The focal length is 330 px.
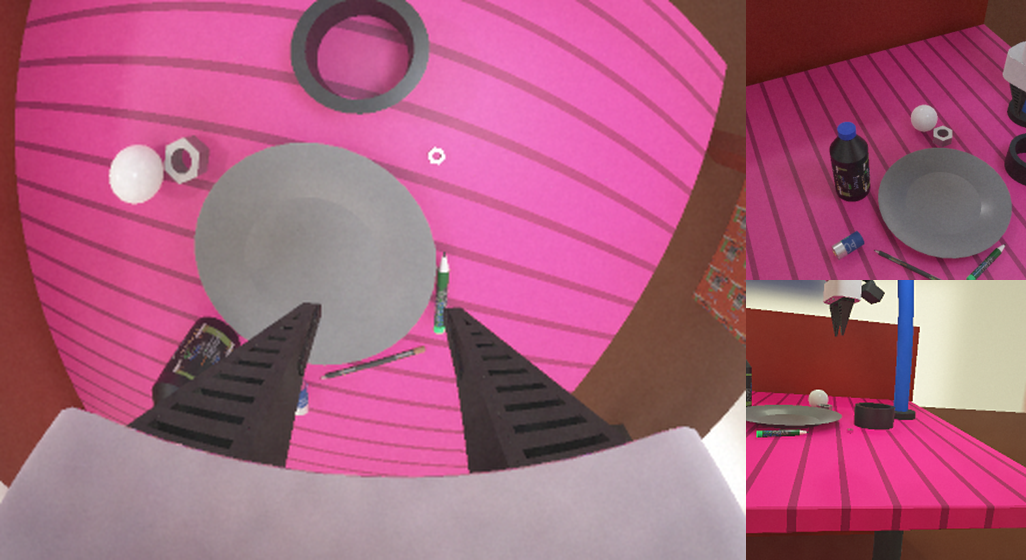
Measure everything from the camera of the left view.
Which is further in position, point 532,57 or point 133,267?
point 133,267

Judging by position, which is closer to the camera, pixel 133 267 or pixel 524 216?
pixel 524 216

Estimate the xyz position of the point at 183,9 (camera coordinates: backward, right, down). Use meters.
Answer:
(-0.191, -0.180, -0.243)

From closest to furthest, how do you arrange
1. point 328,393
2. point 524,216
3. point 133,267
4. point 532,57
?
1. point 532,57
2. point 524,216
3. point 133,267
4. point 328,393

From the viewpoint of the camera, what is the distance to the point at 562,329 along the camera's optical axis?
36.2cm

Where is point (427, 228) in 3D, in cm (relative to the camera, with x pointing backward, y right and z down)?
(-27.9, 4.7, -4.5)

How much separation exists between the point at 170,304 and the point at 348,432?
31.4cm

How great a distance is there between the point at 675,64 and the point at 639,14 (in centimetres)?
7.4

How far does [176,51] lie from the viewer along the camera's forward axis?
21.2cm

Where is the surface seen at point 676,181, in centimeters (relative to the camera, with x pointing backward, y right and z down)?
(-25.7, 36.5, -11.0)

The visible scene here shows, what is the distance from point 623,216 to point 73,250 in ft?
2.28

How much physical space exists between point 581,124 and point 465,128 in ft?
0.40

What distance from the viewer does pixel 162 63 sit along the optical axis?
0.710 ft

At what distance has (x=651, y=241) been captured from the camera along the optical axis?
0.30 metres

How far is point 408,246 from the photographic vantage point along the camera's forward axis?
29.5 cm

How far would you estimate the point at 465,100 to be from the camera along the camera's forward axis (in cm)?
23.9

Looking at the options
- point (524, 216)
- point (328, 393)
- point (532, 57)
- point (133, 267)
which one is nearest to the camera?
point (532, 57)

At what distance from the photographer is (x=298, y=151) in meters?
0.25

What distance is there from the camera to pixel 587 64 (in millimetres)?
210

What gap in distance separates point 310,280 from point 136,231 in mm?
217

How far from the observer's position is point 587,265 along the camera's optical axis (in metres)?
0.32

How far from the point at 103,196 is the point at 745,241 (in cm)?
204.1
